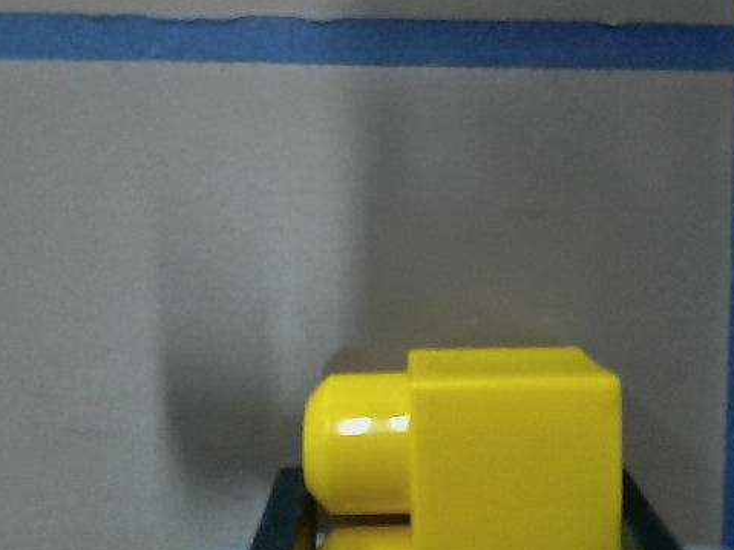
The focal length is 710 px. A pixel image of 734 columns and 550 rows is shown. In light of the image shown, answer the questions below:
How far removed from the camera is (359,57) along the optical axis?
15.2 cm

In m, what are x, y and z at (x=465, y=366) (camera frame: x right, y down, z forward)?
(0.019, 0.018, 0.138)

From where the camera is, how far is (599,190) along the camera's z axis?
153mm

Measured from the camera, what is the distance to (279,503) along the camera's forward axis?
13.9cm

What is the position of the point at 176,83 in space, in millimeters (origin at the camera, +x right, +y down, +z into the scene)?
(-41, -41, 153)

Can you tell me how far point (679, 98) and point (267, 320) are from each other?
0.336ft

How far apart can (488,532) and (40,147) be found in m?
0.12

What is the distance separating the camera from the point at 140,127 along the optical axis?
0.506ft

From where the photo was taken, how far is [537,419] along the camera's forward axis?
12.6 cm

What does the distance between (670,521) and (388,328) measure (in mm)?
77

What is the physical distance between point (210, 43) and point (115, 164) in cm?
3.3

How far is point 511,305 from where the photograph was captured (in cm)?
15.5

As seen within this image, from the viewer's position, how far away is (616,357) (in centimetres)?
15.5

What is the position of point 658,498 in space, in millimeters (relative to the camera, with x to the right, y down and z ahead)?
(65, 50, 158)

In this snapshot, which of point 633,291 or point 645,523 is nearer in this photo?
point 645,523

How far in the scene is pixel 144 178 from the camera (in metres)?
0.15

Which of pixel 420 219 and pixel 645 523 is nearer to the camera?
pixel 645 523

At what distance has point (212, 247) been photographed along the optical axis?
0.511 ft

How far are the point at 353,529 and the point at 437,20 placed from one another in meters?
0.11

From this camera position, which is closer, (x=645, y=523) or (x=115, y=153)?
(x=645, y=523)

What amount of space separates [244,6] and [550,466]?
0.11 m
